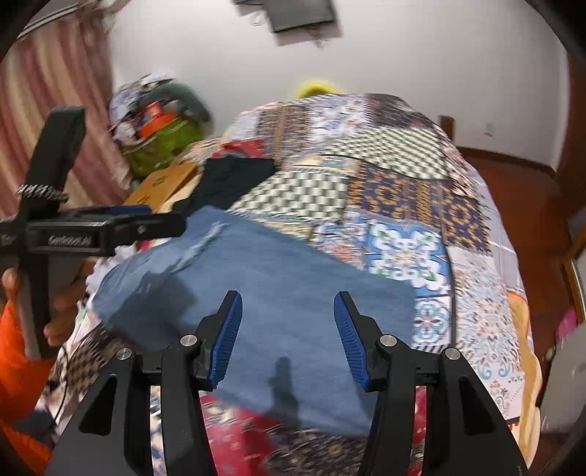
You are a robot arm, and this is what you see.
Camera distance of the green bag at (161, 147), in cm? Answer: 134.3 cm
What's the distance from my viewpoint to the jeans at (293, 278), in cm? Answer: 23.9 cm
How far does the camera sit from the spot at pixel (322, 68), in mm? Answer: 1107 mm
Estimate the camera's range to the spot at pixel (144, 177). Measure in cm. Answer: 161.3 cm
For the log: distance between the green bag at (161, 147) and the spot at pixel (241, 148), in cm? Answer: 105.7 cm
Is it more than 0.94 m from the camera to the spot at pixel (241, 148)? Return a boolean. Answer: False
